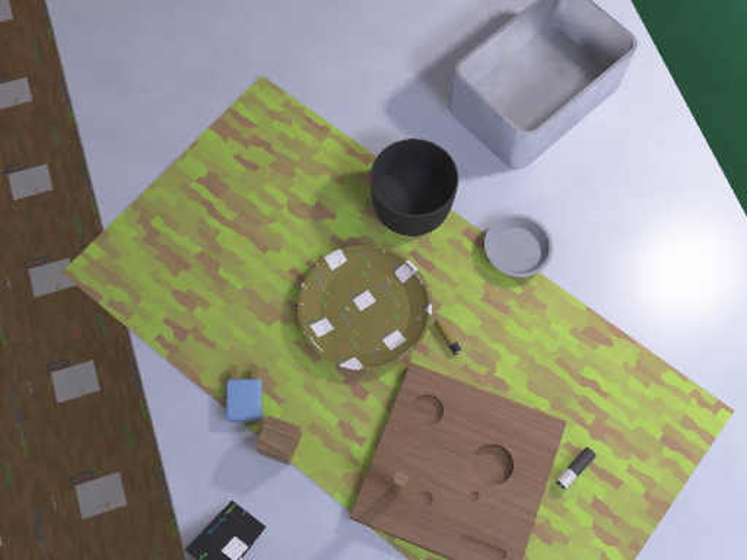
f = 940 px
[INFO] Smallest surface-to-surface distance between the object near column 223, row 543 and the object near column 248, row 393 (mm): 82
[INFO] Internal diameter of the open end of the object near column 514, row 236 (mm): 71
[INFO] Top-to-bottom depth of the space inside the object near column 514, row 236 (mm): 12
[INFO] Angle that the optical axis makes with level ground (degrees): 68
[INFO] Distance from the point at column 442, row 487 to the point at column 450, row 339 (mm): 165
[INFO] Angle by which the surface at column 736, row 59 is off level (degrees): 90
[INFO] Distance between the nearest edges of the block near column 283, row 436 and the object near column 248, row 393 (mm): 11
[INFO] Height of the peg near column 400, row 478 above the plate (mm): 63
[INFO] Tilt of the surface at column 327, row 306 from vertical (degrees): 89
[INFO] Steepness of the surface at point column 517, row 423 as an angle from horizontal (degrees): 0
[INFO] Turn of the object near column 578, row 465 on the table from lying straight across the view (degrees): 45
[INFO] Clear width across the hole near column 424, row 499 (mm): 17
